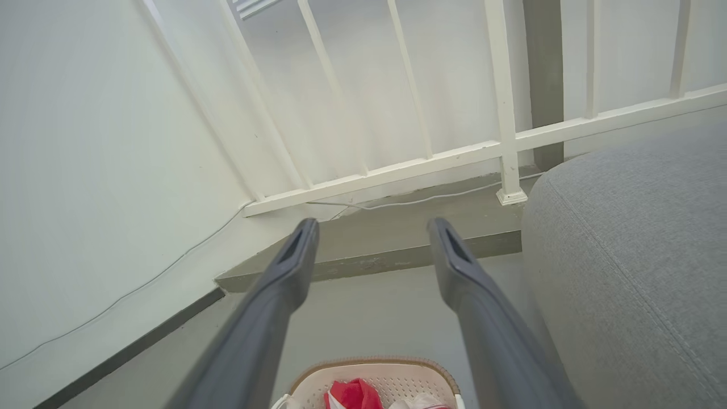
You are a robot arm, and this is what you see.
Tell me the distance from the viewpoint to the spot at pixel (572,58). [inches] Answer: 30.1
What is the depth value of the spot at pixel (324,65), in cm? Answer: 68.9
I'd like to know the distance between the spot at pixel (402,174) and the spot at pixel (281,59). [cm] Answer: 56.7
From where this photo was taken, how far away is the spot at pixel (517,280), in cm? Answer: 64.6
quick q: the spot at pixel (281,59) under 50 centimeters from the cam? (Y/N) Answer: N.
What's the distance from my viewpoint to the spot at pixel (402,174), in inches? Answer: 31.6
